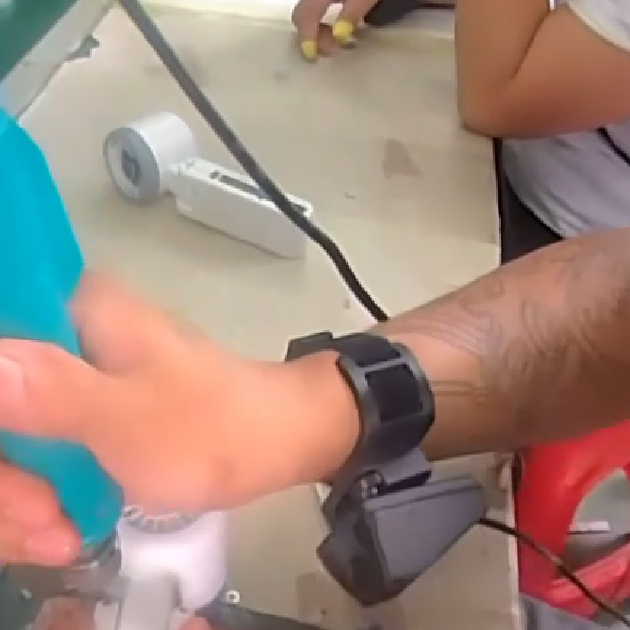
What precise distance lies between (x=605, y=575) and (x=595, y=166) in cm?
52.8

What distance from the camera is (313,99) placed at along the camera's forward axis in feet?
2.387

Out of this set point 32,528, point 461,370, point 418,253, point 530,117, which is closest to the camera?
point 32,528

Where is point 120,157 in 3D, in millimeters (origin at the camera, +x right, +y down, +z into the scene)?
(-146, -117, 593)

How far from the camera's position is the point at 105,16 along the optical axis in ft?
2.646

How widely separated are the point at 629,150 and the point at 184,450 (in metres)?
0.658

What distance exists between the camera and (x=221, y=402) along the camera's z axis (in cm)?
27.1

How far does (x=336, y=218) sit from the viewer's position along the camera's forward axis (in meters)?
0.607

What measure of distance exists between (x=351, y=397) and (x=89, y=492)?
0.323 ft

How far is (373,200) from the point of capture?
2.055 ft

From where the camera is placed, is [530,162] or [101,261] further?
[530,162]

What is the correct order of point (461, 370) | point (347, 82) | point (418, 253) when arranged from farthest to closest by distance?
point (347, 82), point (418, 253), point (461, 370)

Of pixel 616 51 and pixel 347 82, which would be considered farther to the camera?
pixel 347 82

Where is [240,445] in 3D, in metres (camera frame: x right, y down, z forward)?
(-0.025, 0.041, 0.272)

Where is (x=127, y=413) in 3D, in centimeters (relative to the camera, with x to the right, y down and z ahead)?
(-5.6, 2.9, 24.3)

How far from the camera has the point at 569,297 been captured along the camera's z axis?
1.254 feet

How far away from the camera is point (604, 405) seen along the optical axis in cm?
40.2

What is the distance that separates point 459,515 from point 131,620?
0.132 m

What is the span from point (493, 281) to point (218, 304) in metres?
0.211

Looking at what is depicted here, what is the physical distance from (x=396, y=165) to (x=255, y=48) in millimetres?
258

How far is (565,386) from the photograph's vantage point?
383 mm

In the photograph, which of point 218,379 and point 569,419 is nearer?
point 218,379

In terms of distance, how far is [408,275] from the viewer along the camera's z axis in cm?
59.1
